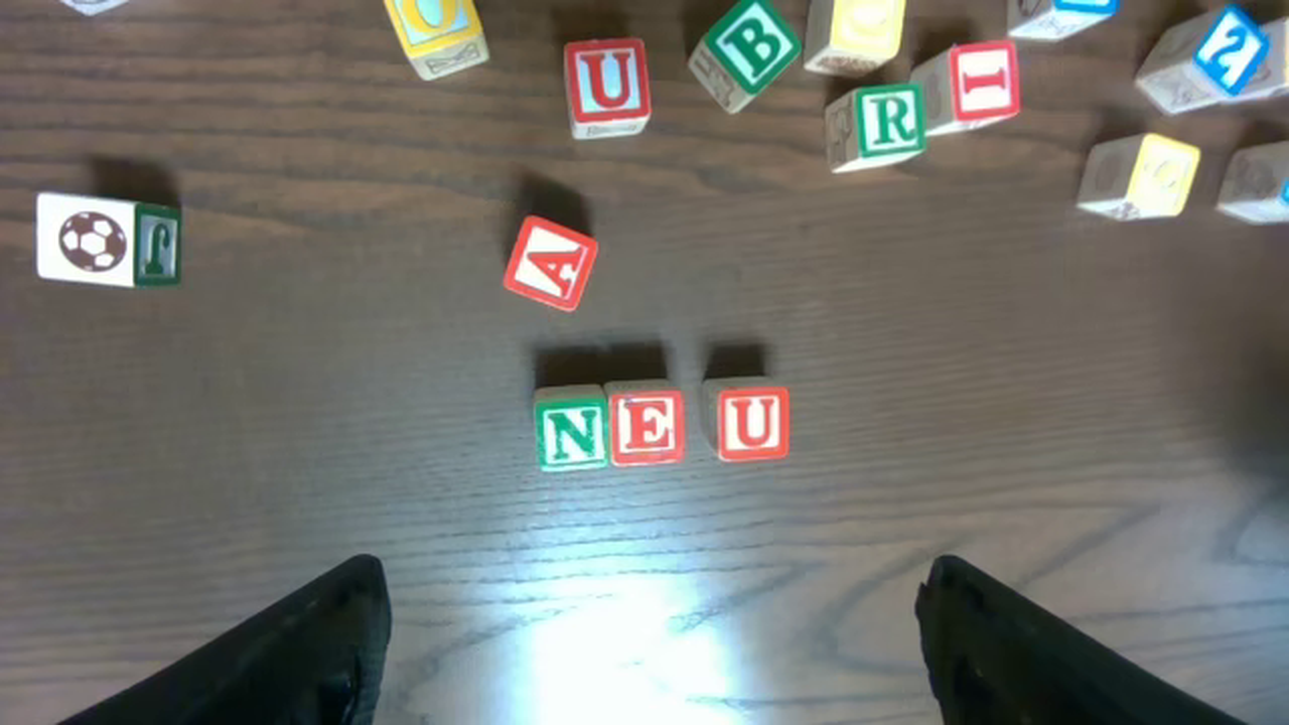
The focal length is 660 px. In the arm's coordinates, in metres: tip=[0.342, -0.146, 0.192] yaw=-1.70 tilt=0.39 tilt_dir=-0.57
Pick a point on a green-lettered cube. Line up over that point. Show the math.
Green-lettered cube: pixel (570, 409)
Going straight down, the gripper lands at: (572, 402)
Error right in the picture ≈ -0.001 m
Error up in the picture ≈ -0.003 m
Picture right, in the arm's axes = (cos(yaw), sin(yaw)) = (cos(-1.70), sin(-1.70)) = (-0.129, -0.992)
Picture up, in the arm's axes = (-sin(yaw), cos(yaw)) = (0.992, -0.129)
Move = error right × picture right + error up × picture up = -0.001 × (-0.129, -0.992) + (-0.003) × (0.992, -0.129) = (-0.003, 0.001) m
New position = tip + move = (0.342, -0.146) + (-0.003, 0.001) = (0.339, -0.145) m
Length of the move = √((-0.003)² + 0.001²) = 0.003 m
Already lined up (within 0.02 m)? 0.003 < 0.02, so yes
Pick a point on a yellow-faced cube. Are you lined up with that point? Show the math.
Yellow-faced cube: pixel (427, 37)
Going straight down, the gripper lands at: (572, 402)
Error right in the picture ≈ -0.052 m
Error up in the picture ≈ 0.135 m
Picture right, in the arm's axes = (cos(yaw), sin(yaw)) = (cos(-1.70), sin(-1.70)) = (-0.129, -0.992)
Picture up, in the arm's axes = (-sin(yaw), cos(yaw)) = (0.992, -0.129)
Move = error right × picture right + error up × picture up = -0.052 × (-0.129, -0.992) + 0.135 × (0.992, -0.129) = (0.141, 0.034) m
New position = tip + move = (0.342, -0.146) + (0.141, 0.034) = (0.483, -0.112) m
Length of the move = √(0.141² + 0.034²) = 0.145 m
Lined up (within 0.02 m)? 0.145 ≥ 0.02, so no
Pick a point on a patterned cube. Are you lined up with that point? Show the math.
Patterned cube: pixel (1138, 174)
Going straight down, the gripper lands at: (572, 402)
Error right in the picture ≈ 0.248 m
Error up in the picture ≈ 0.099 m
Picture right, in the arm's axes = (cos(yaw), sin(yaw)) = (cos(-1.70), sin(-1.70)) = (-0.129, -0.992)
Picture up, in the arm's axes = (-sin(yaw), cos(yaw)) = (0.992, -0.129)
Move = error right × picture right + error up × picture up = 0.248 × (-0.129, -0.992) + 0.099 × (0.992, -0.129) = (0.066, -0.259) m
New position = tip + move = (0.342, -0.146) + (0.066, -0.259) = (0.408, -0.405) m
Length of the move = √(0.066² + (-0.259)²) = 0.267 m
Lined up (within 0.02 m)? 0.267 ≥ 0.02, so no
